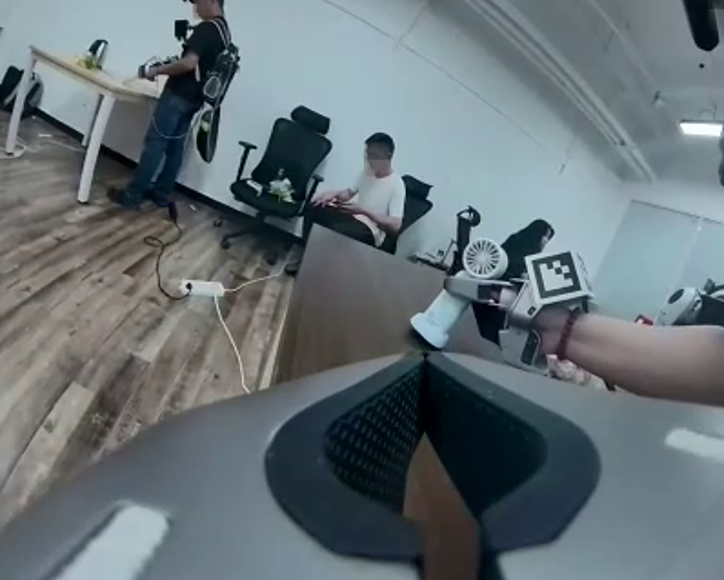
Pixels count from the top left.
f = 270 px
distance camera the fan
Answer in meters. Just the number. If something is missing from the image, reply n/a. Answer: 0.37
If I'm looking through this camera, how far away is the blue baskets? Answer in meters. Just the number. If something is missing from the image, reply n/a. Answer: n/a
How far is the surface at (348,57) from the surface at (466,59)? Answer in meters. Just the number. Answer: 1.19
